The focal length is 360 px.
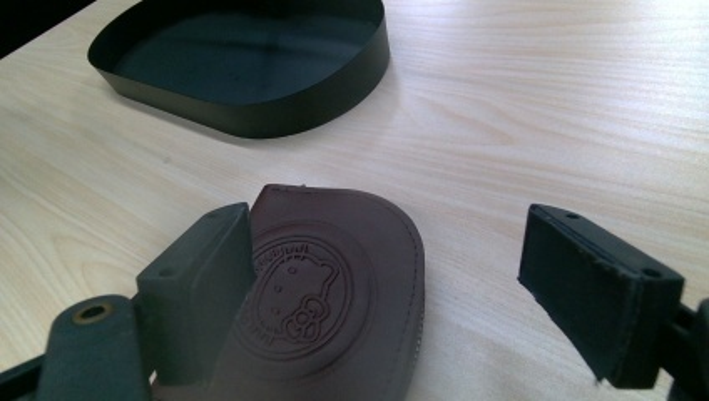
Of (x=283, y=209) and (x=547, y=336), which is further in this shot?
(x=283, y=209)

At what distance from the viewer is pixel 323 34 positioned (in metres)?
0.299

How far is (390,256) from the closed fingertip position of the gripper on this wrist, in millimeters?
30

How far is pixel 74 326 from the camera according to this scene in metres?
0.058

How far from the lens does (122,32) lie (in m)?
0.363

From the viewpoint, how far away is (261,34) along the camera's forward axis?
325mm

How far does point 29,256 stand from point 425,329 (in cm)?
24.2

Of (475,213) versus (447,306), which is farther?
(475,213)

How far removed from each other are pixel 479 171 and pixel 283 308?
0.118m

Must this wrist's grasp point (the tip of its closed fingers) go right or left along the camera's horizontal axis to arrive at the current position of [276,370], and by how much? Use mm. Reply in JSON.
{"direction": "left", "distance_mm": 35}

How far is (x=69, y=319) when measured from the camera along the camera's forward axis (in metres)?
0.060

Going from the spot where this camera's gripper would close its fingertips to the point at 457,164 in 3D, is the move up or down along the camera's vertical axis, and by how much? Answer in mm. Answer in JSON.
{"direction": "up", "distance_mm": 28}

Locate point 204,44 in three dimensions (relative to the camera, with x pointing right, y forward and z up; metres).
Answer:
(-0.141, 0.343, 0.150)

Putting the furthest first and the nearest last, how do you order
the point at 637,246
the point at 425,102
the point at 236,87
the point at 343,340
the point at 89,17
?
the point at 89,17 → the point at 236,87 → the point at 425,102 → the point at 637,246 → the point at 343,340

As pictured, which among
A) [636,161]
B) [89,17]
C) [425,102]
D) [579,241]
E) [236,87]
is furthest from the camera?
[89,17]

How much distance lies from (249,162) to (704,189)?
23.0cm

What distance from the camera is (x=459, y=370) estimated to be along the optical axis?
0.135m

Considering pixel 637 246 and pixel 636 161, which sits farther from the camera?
pixel 636 161

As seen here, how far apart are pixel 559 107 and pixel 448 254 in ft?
0.363

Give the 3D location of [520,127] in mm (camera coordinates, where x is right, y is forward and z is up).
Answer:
(92, 198, 40)

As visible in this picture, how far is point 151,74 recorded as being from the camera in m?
0.334

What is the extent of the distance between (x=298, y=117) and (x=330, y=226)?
100 mm

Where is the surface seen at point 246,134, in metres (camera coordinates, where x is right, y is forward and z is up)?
(-0.071, 0.241, 0.044)

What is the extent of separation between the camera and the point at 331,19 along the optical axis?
12.20 inches

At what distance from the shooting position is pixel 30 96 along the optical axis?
36.7 centimetres

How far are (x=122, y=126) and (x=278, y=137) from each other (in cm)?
14.8

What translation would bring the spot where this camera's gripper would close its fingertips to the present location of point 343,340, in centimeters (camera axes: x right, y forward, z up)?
(-1.2, 1.2, -3.9)
